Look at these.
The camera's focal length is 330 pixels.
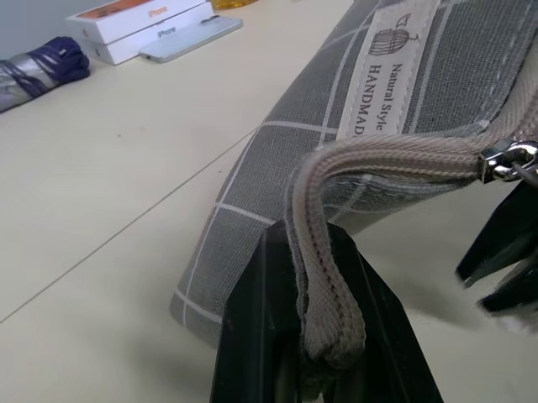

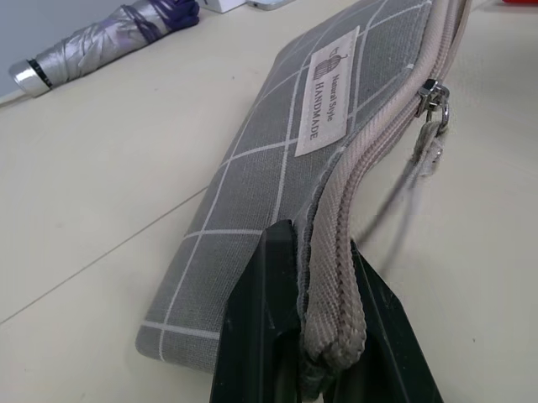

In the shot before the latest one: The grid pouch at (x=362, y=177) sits 0.073 meters from the camera.
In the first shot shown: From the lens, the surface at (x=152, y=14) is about 0.477 meters away.
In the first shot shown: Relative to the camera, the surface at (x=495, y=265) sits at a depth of 0.084 meters.
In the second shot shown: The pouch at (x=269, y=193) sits 0.122 meters from the camera.
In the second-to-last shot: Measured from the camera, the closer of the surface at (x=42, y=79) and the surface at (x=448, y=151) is the surface at (x=448, y=151).
